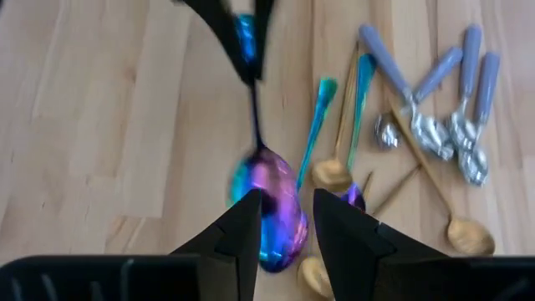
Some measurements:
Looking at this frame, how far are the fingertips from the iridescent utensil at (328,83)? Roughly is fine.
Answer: 212 mm
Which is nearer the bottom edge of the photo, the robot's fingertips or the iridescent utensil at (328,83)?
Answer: the robot's fingertips
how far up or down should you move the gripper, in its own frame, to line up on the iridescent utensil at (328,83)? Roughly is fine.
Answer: 24 mm up
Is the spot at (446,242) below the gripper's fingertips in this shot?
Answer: yes
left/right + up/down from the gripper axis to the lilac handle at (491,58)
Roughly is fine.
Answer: 247 mm right, 49 mm up
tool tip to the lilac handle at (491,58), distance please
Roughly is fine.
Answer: 341 mm
